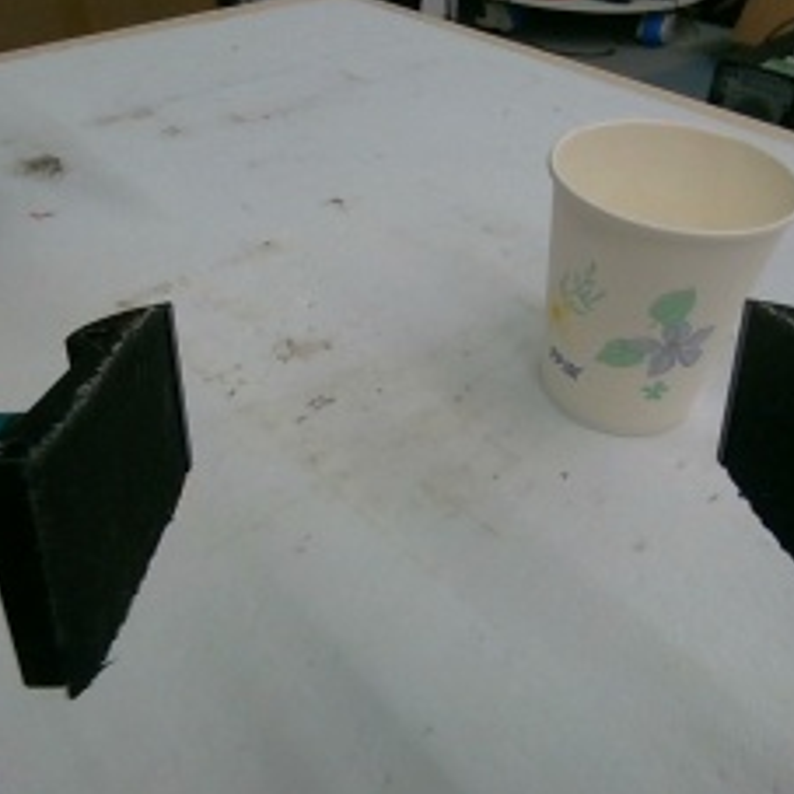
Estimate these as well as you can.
longest extent of the cup ... 96 millimetres.
width of the cup ... 56 millimetres.
camera-to-cup distance ... 241 millimetres.
